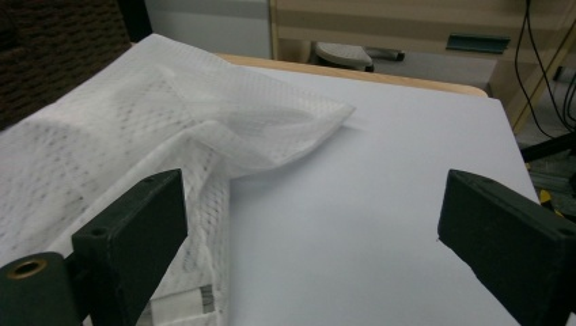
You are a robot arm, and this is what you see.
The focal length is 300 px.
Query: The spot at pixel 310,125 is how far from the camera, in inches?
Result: 10.8 inches.
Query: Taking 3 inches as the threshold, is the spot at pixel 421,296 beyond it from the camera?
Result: Yes.
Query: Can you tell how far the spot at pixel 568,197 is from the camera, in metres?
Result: 1.156 metres.
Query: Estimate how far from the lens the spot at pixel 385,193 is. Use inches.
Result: 9.2 inches.
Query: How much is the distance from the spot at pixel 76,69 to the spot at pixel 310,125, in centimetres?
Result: 33.1 centimetres.
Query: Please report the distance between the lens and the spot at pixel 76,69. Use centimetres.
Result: 38.6 centimetres.
